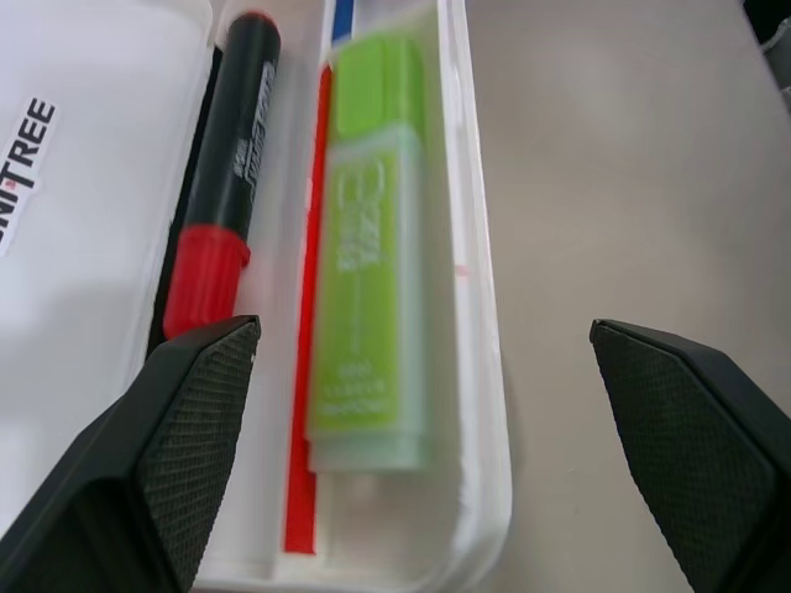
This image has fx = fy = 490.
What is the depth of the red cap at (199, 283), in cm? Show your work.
Physical span ≈ 1.6 cm
Endpoints: (172, 278), (237, 291)
Apparent span = √((237 − 172)² + (291 − 278)²) = 66 px
Distance from the camera = focal length × physical span ÷ apparent span = 490 × 1.6 ÷ 66 = 11.9 cm
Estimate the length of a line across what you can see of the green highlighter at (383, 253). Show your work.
Physical span ≈ 2.6 cm
Endpoints: (320, 253), (420, 253)
Apparent span = 420 − 320 = 100 px
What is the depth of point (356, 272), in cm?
11.7
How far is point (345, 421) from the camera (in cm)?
10.5
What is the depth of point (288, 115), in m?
0.158
